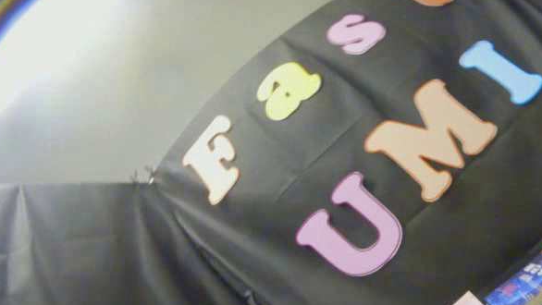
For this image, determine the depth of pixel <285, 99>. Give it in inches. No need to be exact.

The camera is 44 inches from pixel <285, 99>.

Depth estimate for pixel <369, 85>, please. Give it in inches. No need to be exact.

I'd estimate 39 inches.

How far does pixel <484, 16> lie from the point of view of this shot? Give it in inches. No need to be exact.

I'd say 35 inches.

